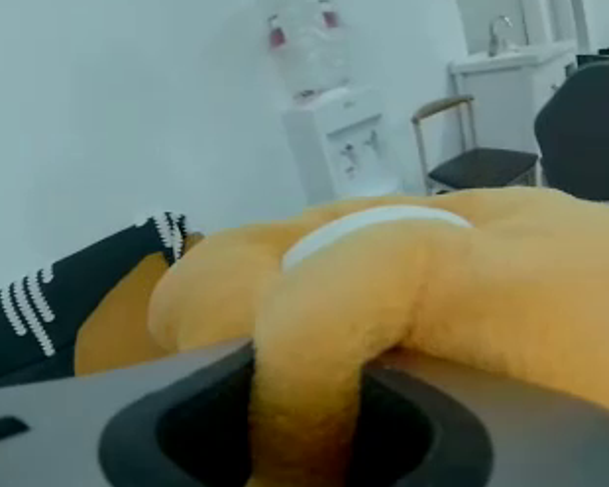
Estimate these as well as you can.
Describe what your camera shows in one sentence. A soft yellow-orange plush object with a white band lies in front of the gripper, with dark striped fabric to the left and a water dispenser, a chair and a sink in the room behind.
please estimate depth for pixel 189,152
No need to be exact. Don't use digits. thirty-nine inches
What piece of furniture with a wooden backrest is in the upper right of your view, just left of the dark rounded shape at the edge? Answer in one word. Chair
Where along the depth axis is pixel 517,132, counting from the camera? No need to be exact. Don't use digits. fifty-three inches
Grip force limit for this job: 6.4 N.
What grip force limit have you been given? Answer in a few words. 6.4 N
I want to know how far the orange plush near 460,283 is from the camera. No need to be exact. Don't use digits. three inches
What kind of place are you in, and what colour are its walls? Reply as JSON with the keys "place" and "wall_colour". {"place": "indoor room", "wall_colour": "white"}
